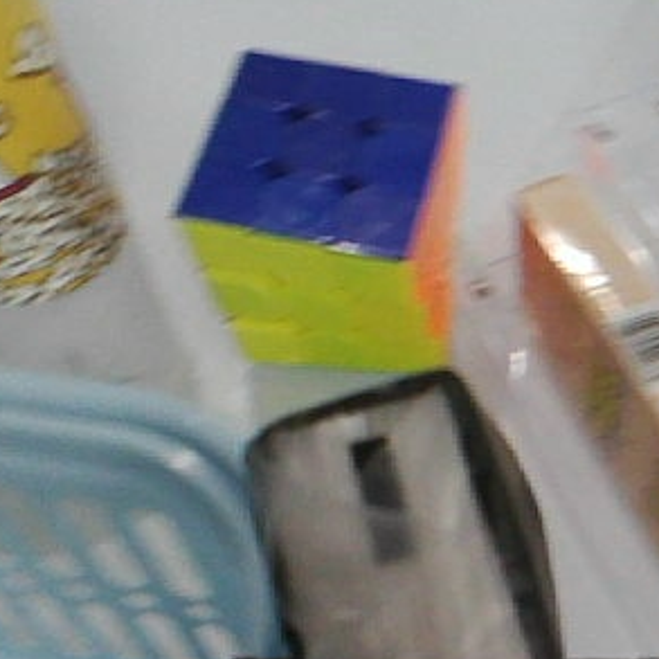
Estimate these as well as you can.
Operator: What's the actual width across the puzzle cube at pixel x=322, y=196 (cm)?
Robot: 10.1 centimeters
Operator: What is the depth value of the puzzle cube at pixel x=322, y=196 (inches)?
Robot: About 15.7 inches.
